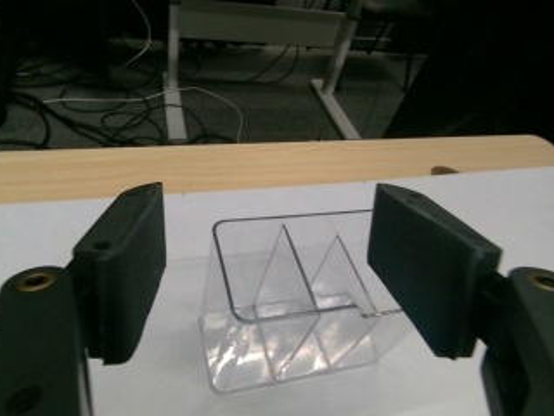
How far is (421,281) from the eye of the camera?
9.5 cm

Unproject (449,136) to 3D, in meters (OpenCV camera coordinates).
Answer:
(0.590, -0.248, 1.349)

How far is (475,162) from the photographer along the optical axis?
21.44 inches

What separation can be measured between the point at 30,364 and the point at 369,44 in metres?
2.44

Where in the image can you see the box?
[293,304]

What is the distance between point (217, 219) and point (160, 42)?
5.823 ft

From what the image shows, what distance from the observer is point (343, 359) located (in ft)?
0.87

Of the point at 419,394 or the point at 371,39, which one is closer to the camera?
the point at 419,394

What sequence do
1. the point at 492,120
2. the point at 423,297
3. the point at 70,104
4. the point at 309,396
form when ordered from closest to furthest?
the point at 423,297
the point at 309,396
the point at 492,120
the point at 70,104

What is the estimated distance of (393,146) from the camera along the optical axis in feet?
1.74

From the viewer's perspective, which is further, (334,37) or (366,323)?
(334,37)

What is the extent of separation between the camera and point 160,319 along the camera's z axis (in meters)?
0.26

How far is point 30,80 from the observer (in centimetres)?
145.3

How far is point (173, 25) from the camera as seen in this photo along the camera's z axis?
1377mm

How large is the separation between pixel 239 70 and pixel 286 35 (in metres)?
0.38

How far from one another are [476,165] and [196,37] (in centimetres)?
127.4

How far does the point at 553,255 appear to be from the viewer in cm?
41.0

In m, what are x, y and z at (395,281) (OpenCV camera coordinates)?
(0.032, 0.020, 0.106)
